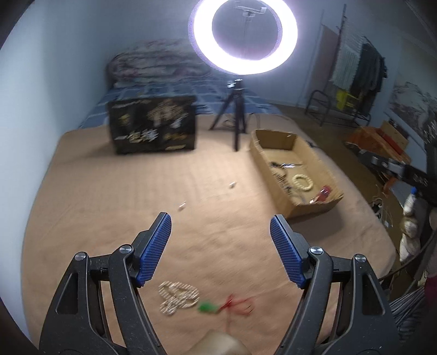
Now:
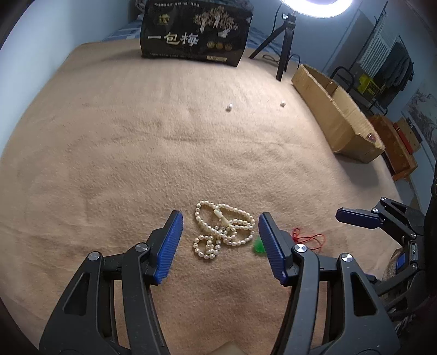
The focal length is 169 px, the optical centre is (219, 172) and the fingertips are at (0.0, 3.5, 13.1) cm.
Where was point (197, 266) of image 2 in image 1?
[162, 318]
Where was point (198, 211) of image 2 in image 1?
[160, 290]
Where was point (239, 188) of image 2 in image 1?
[186, 273]
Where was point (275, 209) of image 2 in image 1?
[213, 284]
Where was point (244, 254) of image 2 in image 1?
[192, 312]
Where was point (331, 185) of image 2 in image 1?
[273, 254]
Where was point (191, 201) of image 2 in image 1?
[154, 283]
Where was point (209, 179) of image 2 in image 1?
[165, 269]
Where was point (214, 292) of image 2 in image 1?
[175, 331]
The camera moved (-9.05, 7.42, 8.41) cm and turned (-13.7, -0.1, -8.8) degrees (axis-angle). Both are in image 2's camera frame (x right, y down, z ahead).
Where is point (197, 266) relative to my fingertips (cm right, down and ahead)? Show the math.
In image 1: (162, 318)
Lens distortion: too large to triangulate
Estimated depth ≈ 12.5 cm
Right of the camera ≈ -1.9 cm
Down from the camera ≈ 7.9 cm
Offset = (right, down, depth) − fingertips = (-1.9, 7.9, 12.5) − (0.0, 3.5, 13.1) = (-1.9, 4.4, -0.6) cm
Would the fingertips close on that exact spot? no
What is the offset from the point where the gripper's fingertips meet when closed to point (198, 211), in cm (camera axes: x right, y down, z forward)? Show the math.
In image 1: (160, 290)
Lens distortion: too large to triangulate
Estimated depth ≈ 15.0 cm
Right of the camera = (x − centre x) × depth / focal length = (198 − 219) × 15.0 / 169 = -1.9 cm
Down from the camera = (y − centre y) × depth / focal length = (211 − 172) × 15.0 / 169 = 3.5 cm
Offset = (right, down, depth) − fingertips = (-1.9, 3.5, 15.0) − (0.0, 3.5, 13.1) = (-1.9, 0.0, 1.9) cm
Would the fingertips close on that exact spot? no
